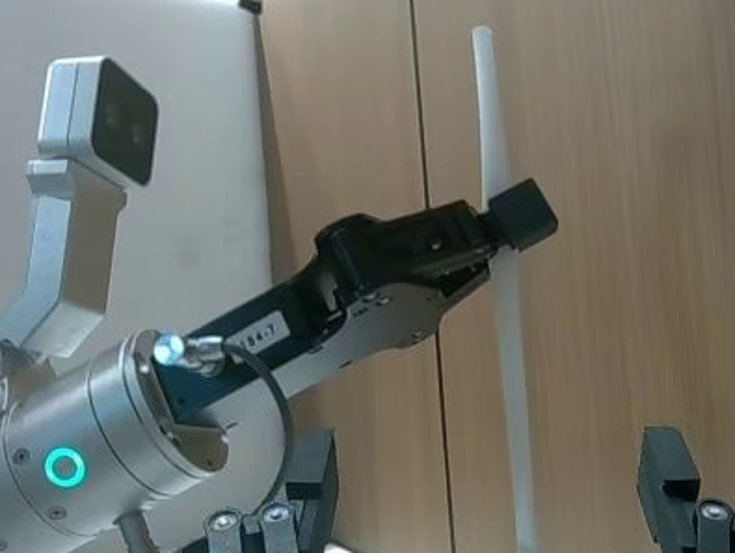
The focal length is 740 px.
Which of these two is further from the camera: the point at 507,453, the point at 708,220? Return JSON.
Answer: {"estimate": "point at 507,453"}
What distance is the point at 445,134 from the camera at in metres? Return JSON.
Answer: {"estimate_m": 0.652}
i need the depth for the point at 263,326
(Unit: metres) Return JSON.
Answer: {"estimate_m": 0.320}
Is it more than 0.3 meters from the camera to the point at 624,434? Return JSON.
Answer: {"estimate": true}
